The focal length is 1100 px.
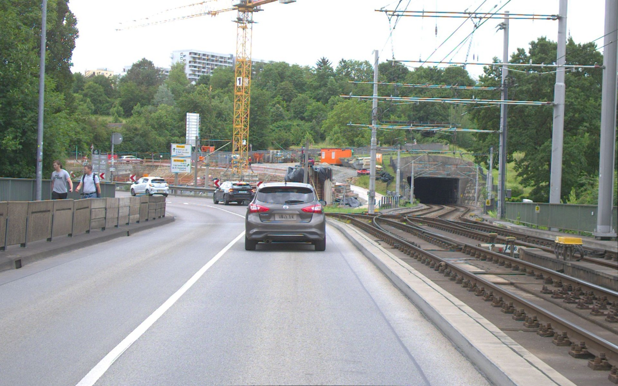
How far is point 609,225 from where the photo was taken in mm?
31659

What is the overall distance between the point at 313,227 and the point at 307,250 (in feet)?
4.51

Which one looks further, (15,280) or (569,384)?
(15,280)

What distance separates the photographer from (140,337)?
1033 cm

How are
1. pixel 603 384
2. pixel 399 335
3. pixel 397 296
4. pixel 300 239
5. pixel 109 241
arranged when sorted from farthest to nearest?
pixel 109 241
pixel 300 239
pixel 397 296
pixel 399 335
pixel 603 384

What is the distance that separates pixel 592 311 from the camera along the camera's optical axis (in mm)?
13647

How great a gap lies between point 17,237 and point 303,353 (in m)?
10.3

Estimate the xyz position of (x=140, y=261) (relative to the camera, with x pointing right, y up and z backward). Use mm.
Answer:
(-3025, -1317, -20028)

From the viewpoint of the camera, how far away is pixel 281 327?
11284mm

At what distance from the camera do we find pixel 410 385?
8.20 metres

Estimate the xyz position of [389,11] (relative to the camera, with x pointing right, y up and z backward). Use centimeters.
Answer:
(320, 684, -4281)

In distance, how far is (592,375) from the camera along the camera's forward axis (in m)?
8.97

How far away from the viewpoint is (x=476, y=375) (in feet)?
28.6

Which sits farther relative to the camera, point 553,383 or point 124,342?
point 124,342

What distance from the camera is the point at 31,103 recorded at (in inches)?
1250

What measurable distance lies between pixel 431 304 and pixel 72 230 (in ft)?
39.9

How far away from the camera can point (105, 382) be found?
8.15m

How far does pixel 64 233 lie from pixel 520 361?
15342 millimetres

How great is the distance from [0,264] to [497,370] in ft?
33.1

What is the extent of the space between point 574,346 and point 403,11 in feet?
110

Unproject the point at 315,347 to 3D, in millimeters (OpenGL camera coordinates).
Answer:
(78, -1421, -9940)

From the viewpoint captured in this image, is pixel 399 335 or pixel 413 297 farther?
pixel 413 297

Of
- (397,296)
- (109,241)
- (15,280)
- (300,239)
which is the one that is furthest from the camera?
(109,241)
